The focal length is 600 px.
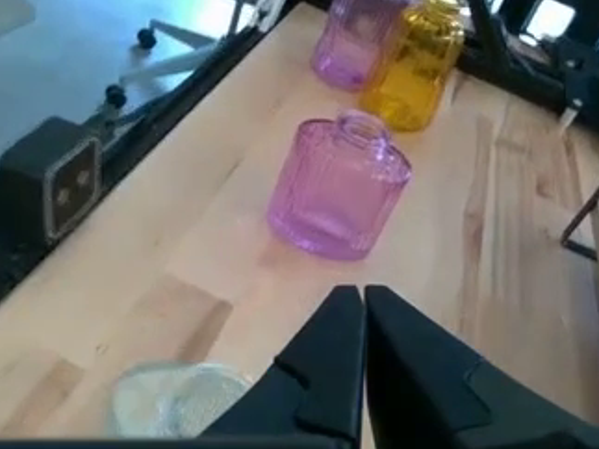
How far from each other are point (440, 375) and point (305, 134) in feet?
0.905

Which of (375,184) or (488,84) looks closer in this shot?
(375,184)

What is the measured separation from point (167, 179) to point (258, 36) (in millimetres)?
243

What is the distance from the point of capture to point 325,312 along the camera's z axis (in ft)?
0.301

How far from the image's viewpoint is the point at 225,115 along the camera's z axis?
45.1 centimetres

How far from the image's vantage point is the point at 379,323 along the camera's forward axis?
3.43 inches

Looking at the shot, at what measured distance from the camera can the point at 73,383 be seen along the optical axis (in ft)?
0.865

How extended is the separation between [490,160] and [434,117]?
0.066 metres

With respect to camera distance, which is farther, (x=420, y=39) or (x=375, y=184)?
(x=420, y=39)

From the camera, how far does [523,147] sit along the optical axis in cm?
56.1

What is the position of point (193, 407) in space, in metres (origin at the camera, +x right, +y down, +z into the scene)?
(-0.032, 0.056, 0.188)

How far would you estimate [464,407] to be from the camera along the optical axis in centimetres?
6.3

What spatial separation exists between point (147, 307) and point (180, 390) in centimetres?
12.2

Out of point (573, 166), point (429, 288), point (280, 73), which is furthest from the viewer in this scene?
point (573, 166)

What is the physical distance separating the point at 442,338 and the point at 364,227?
278 mm

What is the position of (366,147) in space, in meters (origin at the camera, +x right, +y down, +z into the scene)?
(0.037, -0.043, 0.333)

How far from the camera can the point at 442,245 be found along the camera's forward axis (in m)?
0.413

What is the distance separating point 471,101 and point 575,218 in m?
0.182

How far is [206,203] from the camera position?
1.227 feet

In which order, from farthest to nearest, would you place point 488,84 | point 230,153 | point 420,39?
1. point 488,84
2. point 420,39
3. point 230,153

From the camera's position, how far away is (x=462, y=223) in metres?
0.441

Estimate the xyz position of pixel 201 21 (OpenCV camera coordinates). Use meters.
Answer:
(-0.388, -0.805, 2.372)
